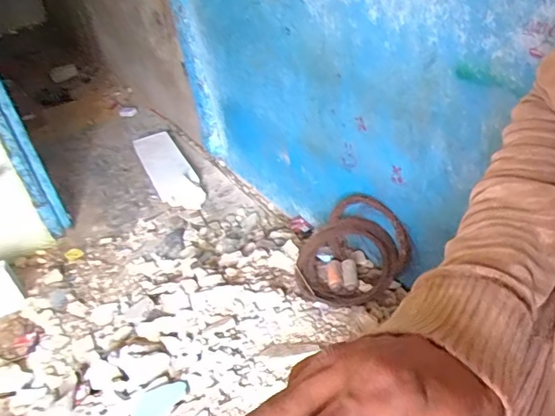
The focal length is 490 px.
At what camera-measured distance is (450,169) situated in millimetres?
1204

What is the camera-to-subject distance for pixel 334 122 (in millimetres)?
1527

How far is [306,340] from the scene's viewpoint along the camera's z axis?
1.353 metres

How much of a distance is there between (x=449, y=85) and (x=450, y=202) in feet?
1.043

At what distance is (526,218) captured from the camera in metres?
0.283

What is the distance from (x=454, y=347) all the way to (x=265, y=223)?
1.878 m

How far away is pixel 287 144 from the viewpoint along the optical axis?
5.981 feet

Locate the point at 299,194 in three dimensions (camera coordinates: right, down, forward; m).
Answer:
(0.085, -0.053, 1.916)

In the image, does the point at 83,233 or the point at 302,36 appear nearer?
the point at 302,36

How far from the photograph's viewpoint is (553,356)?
0.816ft

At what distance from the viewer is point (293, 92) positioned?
1689 millimetres

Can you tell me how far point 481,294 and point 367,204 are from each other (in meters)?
1.316

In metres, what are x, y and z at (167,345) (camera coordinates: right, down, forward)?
(-0.321, 0.403, 1.469)

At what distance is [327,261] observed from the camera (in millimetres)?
1650

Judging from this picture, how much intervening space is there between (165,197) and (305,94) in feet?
3.056

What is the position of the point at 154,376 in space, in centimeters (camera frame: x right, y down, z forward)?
(-33.6, 46.2, 137.2)

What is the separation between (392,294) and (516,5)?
2.927 feet

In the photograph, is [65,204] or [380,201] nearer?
[380,201]

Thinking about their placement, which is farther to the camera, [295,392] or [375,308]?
[375,308]

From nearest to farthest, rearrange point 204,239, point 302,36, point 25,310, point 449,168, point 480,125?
1. point 480,125
2. point 449,168
3. point 302,36
4. point 25,310
5. point 204,239

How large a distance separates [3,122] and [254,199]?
988 millimetres

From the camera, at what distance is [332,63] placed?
1425 mm

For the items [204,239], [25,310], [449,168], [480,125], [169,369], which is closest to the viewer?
[480,125]
